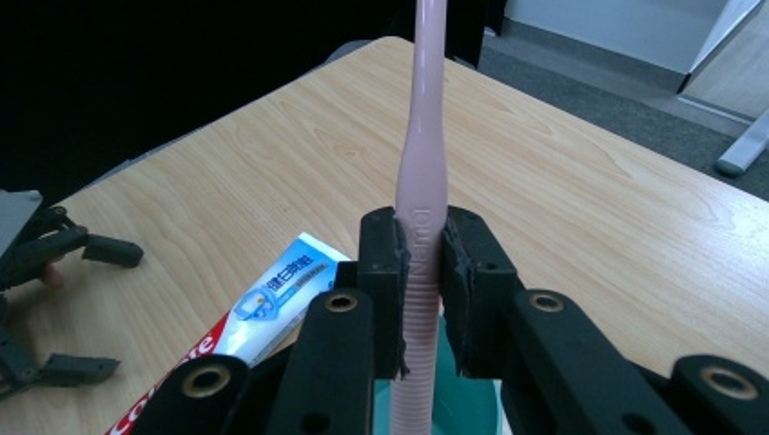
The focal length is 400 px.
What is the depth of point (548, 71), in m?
1.50
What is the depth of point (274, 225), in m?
0.35
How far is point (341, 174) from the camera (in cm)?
38.6
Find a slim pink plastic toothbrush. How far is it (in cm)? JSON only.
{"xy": [423, 189], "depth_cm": 8.7}
